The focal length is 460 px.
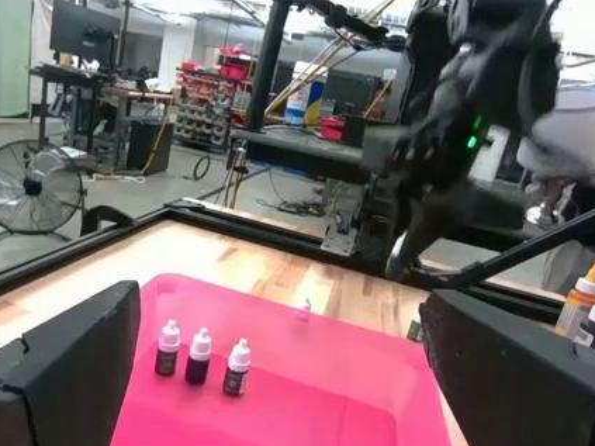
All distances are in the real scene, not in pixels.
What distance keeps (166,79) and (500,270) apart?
4.586 metres

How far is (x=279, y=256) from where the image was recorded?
2.878 feet

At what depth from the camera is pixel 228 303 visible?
0.458 m

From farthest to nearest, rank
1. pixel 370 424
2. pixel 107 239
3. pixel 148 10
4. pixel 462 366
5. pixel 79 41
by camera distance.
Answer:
pixel 148 10, pixel 79 41, pixel 107 239, pixel 370 424, pixel 462 366

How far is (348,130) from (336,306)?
0.638 meters

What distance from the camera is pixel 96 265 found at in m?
0.637

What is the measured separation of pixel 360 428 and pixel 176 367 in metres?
0.180

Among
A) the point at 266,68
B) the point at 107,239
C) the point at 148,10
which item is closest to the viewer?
the point at 107,239

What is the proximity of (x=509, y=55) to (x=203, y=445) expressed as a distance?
0.380 metres

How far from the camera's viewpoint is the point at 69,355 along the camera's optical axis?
2.60 inches

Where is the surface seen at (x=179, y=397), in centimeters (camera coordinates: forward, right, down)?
(39.5, -10.6, 15.6)

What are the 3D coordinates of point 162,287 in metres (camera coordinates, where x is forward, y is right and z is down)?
(0.454, -0.139, 0.066)

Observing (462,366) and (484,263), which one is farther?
(484,263)

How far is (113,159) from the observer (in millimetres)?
3852

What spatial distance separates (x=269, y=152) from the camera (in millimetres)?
1082

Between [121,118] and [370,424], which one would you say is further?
[121,118]

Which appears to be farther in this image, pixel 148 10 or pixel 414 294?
pixel 148 10

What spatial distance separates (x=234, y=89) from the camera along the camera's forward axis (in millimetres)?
4494

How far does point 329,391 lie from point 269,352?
2.76 inches

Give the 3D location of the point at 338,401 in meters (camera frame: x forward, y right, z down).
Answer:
(0.444, 0.038, 0.172)

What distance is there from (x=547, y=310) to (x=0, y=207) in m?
2.586

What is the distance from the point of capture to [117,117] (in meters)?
3.785

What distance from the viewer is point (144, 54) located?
4480 millimetres
